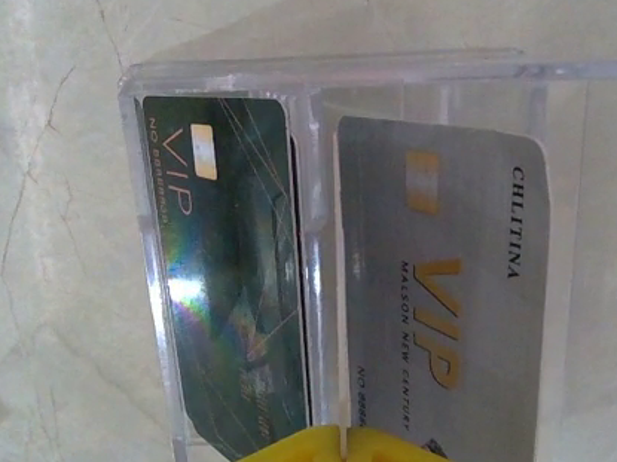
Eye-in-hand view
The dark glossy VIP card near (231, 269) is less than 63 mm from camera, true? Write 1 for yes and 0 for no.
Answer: 0
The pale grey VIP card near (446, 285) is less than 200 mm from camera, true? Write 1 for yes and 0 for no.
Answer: 1
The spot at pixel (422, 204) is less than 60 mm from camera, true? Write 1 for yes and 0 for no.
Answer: 0
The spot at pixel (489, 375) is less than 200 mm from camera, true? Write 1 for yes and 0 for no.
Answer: 1
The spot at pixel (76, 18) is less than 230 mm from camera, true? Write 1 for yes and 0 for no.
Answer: 1
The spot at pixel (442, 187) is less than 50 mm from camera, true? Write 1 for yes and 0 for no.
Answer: 0
